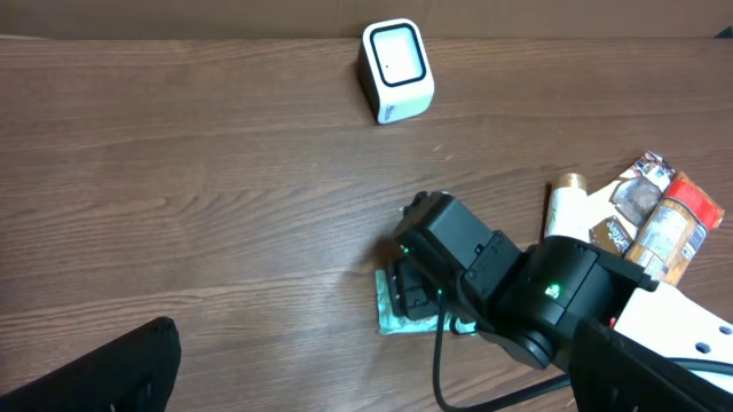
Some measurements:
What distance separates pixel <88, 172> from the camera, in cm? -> 48.2 cm
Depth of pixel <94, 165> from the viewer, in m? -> 0.486 m
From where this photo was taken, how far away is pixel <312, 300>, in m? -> 0.482 m
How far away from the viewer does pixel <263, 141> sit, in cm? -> 53.7 cm
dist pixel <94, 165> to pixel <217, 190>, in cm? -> 16.0 cm
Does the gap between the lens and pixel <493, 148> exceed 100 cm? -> nope
